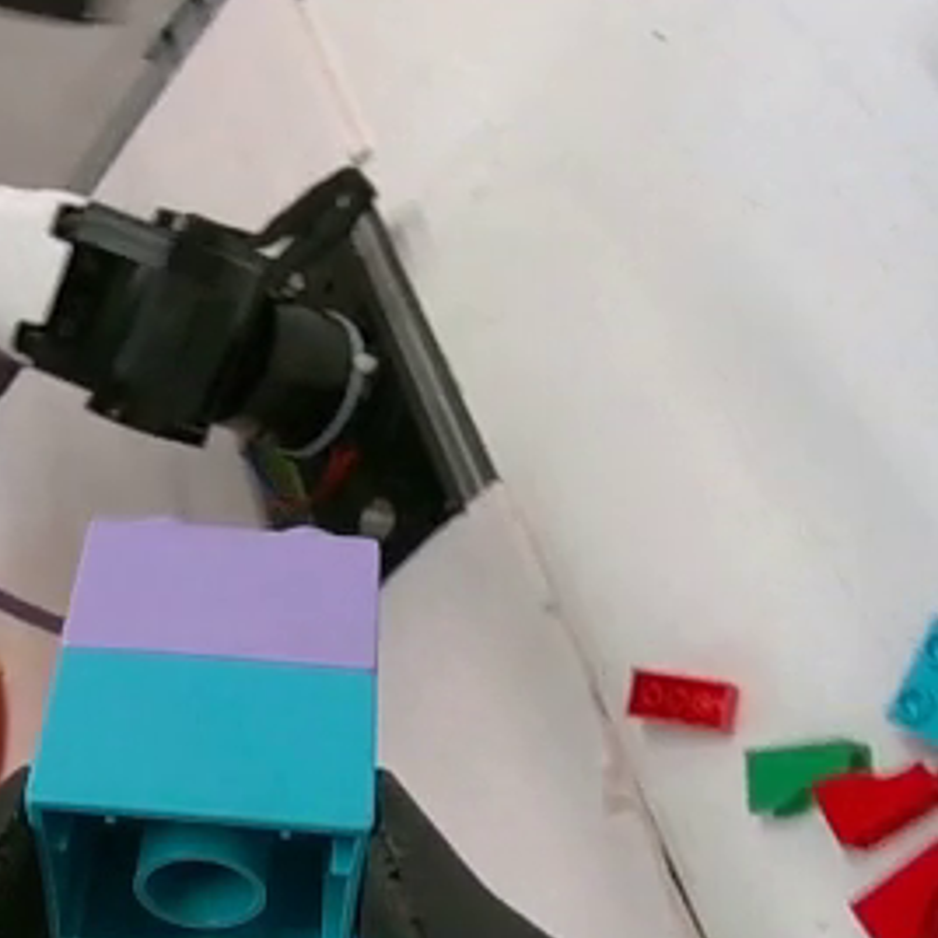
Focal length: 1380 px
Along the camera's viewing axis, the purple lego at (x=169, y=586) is 14.2 centimeters out.
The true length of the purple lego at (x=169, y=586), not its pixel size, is 3.1 centimeters.
